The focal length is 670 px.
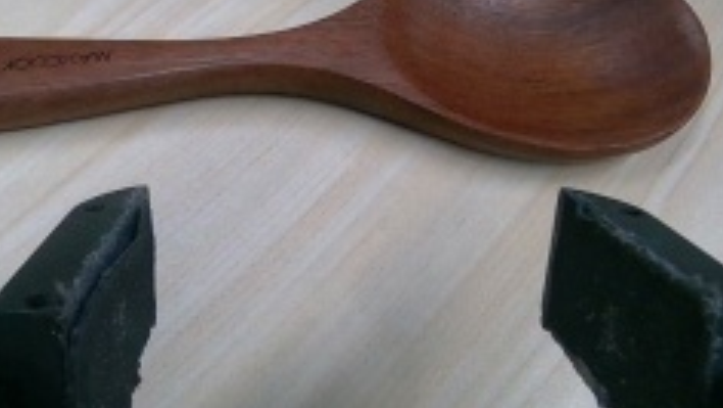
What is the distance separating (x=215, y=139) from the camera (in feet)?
0.540

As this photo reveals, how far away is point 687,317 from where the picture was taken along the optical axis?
0.249ft

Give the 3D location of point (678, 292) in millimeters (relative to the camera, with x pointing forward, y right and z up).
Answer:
(77, 35, -10)

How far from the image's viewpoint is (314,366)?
14.3cm

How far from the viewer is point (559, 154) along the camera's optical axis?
6.63 inches

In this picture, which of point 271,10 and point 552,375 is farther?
point 271,10

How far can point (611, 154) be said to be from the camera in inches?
6.76

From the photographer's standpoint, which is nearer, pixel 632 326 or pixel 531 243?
pixel 632 326

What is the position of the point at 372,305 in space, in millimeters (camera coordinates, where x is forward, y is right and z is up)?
(152, 2, -23)

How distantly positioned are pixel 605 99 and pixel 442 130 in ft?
0.153

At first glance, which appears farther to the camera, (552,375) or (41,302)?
(552,375)

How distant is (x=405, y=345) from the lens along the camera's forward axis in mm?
149

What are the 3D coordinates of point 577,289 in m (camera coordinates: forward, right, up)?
(0.096, 0.030, -0.012)

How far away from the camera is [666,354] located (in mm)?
79

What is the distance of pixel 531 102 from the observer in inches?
6.99

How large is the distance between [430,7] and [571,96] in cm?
4.4

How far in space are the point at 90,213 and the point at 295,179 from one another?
8.0cm

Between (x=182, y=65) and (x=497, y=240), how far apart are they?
8.8 cm

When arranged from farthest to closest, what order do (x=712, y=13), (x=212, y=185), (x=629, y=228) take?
1. (x=712, y=13)
2. (x=212, y=185)
3. (x=629, y=228)

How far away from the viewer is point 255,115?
170 mm

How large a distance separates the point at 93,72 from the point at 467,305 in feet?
0.339

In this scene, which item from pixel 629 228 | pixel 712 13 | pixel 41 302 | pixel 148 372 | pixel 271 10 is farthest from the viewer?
pixel 712 13
